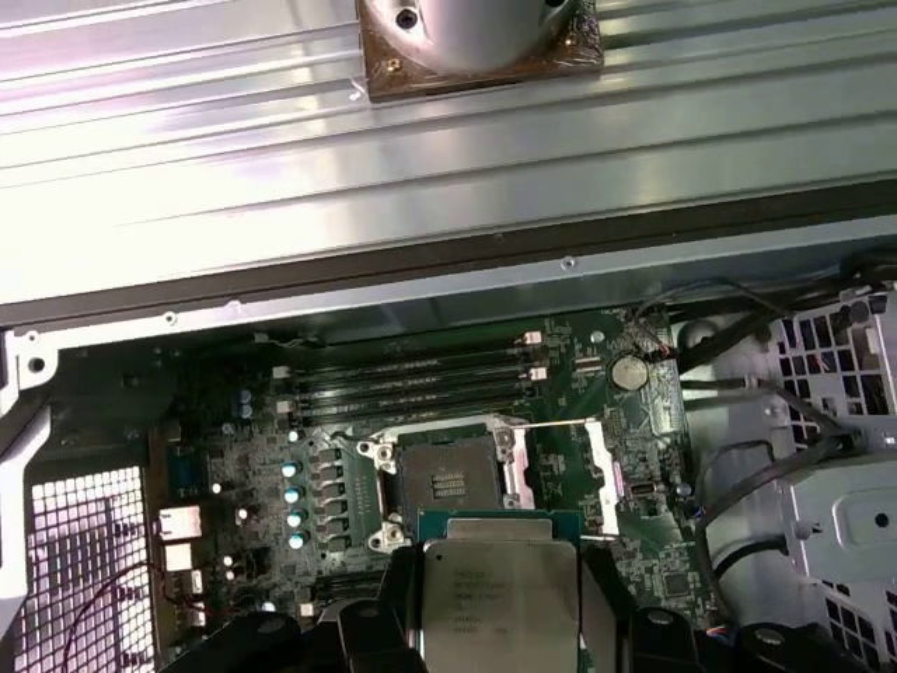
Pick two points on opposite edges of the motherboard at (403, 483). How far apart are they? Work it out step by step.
Real size ≈ 30.2 cm
Edges: (170, 499), (691, 465)
Size in pixels = √((691 - 170)² + (499 - 465)²) = 522 px
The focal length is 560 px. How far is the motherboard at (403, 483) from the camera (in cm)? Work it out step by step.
Distance from the camera = focal length × real size / size in pixels = 560 × 30.2 / 522 = 32.4 cm
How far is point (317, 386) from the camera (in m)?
0.333
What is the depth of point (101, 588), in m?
0.264
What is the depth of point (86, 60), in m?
0.391
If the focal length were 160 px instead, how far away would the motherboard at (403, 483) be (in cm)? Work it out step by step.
Distance from the camera = focal length × real size / size in pixels = 160 × 30.2 / 522 = 9.3 cm
